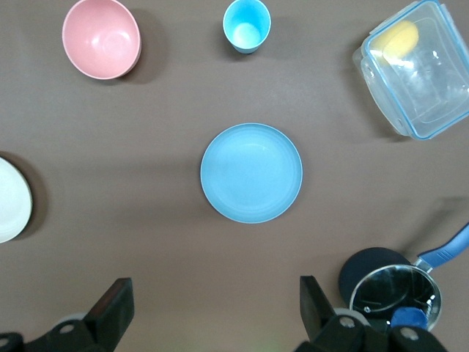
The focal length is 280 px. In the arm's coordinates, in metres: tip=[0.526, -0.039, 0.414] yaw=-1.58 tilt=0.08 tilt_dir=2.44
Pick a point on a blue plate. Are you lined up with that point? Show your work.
Blue plate: at (251, 169)
Spot straight below the gripper: (239, 169)
Offset right in the image ≈ 0.023 m
Offset up in the image ≈ 0.001 m
Image right, in the arm's axes = (cos(yaw), sin(yaw)) = (cos(-1.58), sin(-1.58)) = (-0.009, -1.000)
Image up, in the arm's axes = (-sin(yaw), cos(yaw)) = (1.000, -0.009)
Move = offset right · image right + offset up · image up = 0.023 · (-0.009, -1.000) + 0.001 · (1.000, -0.009) = (0.001, -0.023) m
New position = tip + move = (0.526, -0.039) + (0.001, -0.023) = (0.527, -0.062) m
Distance to move = √(0.001² + (-0.023)²) = 0.023 m
Lined up (within 0.02 m)? 0.023 ≥ 0.02, so no
